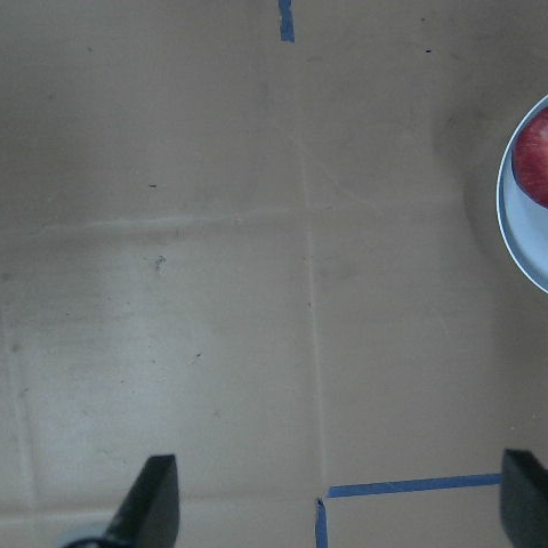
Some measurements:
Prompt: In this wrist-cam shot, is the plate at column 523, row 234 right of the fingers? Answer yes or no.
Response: Yes.

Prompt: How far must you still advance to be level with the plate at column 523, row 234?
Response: 10.5 in.

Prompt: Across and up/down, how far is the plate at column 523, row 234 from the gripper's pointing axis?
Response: 6.5 in right and 2.5 in up.

